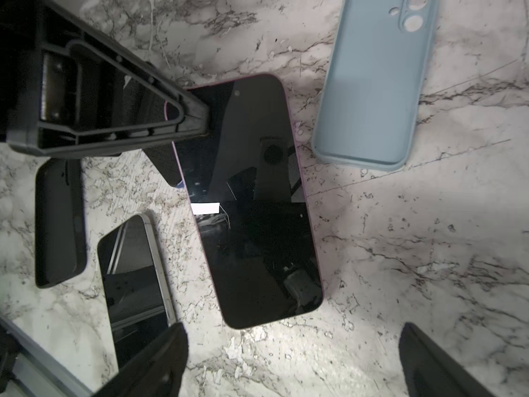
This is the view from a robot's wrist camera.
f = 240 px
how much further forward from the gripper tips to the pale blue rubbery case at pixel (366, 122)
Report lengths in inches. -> about 5.2 inches
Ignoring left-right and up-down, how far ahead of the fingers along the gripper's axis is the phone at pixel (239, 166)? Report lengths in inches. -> about 3.0 inches
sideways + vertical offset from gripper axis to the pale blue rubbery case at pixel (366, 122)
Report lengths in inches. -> 2.3 inches to the right / 2.2 inches up
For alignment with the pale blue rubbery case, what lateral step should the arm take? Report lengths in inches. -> 2.3 inches to the right
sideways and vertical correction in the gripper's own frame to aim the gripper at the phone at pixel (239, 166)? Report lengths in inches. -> 1.3 inches to the left / 1.6 inches up
